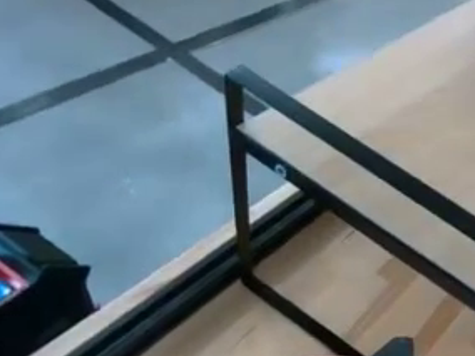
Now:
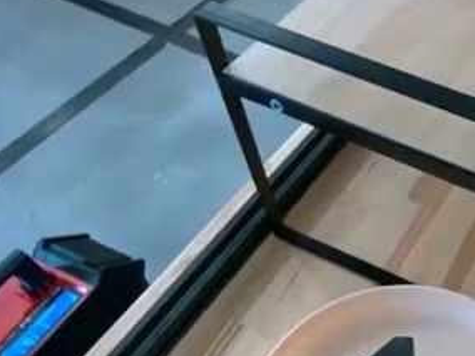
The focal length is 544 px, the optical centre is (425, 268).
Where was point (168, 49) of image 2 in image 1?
[167, 64]
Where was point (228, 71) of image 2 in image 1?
[241, 128]
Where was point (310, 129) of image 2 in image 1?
[296, 190]
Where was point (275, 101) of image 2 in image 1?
[280, 166]
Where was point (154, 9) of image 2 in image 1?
[164, 24]
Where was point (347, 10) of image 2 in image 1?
[363, 98]
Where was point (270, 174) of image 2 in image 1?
[251, 223]
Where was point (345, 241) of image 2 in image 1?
[309, 303]
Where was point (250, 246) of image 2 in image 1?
[215, 288]
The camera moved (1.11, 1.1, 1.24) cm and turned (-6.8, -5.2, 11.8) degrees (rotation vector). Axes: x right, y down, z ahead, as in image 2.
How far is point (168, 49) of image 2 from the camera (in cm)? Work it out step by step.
Same point in image 1: (167, 64)
Lens distortion: small
With the camera's turn undone = (167, 64) rotated by (6.8, 5.2, -11.8) degrees = (172, 51)
Parallax in x = 172 - 168 = 4 px, too small to triangulate
Depth ~ 186.5 cm
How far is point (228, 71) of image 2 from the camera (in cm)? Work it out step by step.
Same point in image 1: (241, 128)
Lens distortion: small
With the camera's turn undone = (241, 128) rotated by (6.8, 5.2, -11.8) degrees = (258, 99)
Parallax in x = 258 - 228 = 30 px
Pixels from centre = 258 - 425 = -167 px
Depth = (focal length * move right - pixels from centre * move ahead) / parallax = (544 * 1.11 - (-167) * 1.24) / 30 = (603.84 - (-207.08)) / 30 = 810.92 / 30 = 27.0 cm
